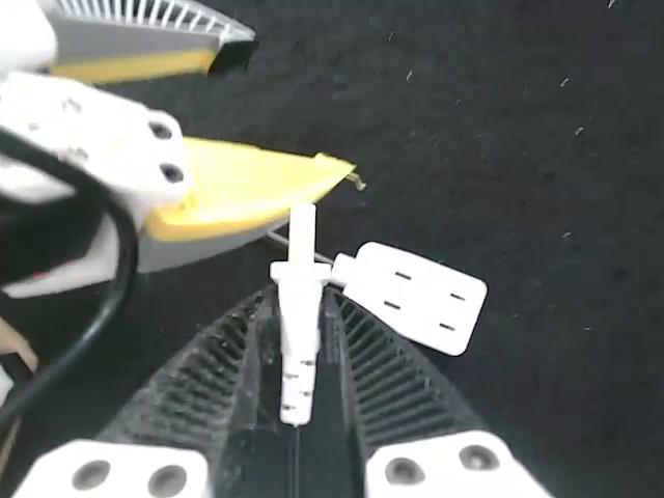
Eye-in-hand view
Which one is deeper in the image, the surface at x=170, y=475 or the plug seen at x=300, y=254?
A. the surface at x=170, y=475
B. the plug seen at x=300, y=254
B
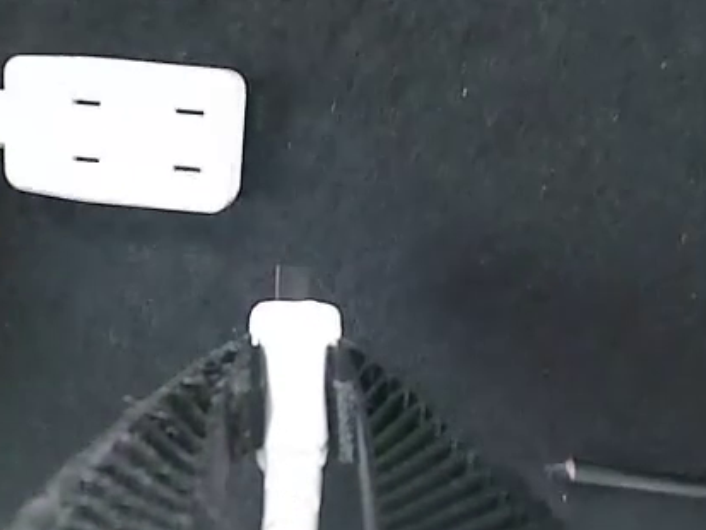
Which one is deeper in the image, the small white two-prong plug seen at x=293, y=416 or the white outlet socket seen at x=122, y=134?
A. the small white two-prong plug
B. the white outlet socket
B
